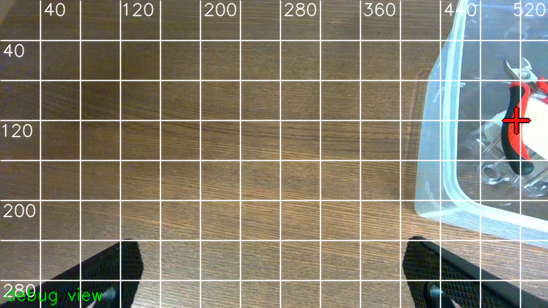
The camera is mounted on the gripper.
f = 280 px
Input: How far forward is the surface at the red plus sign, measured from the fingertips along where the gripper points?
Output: approx. 14.5 centimeters
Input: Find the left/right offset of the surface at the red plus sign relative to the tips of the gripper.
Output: right by 19.9 centimeters
